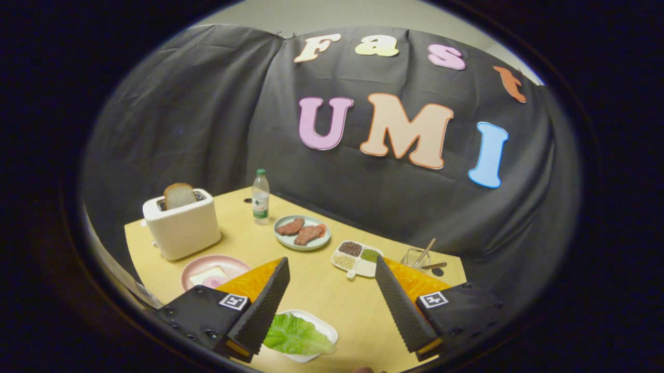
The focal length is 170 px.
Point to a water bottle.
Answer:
(260,197)

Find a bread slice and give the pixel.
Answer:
(179,195)

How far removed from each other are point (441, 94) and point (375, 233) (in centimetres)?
81.9

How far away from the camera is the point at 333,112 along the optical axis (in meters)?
0.722

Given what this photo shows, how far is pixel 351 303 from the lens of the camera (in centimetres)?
35.1

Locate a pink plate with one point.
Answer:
[199, 269]

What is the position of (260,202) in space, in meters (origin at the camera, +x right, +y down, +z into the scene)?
(-0.276, 0.038, 0.575)

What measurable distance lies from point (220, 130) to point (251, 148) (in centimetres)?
26.8

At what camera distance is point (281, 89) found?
800 mm

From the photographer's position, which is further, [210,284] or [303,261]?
[303,261]

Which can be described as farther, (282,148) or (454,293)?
(282,148)

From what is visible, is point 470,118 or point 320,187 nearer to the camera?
point 470,118

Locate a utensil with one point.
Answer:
(430, 245)

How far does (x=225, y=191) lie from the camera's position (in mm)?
926

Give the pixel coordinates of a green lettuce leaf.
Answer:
[295,336]

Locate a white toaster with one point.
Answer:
[181,228]

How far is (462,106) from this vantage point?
48.1 cm

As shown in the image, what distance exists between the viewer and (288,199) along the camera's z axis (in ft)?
3.142

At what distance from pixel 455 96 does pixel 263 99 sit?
1083mm

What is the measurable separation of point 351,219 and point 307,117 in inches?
24.95

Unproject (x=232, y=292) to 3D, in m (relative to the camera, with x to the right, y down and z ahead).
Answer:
(-0.064, 0.070, 0.071)

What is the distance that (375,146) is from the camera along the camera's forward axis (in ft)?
2.246

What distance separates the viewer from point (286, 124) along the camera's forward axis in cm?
84.2
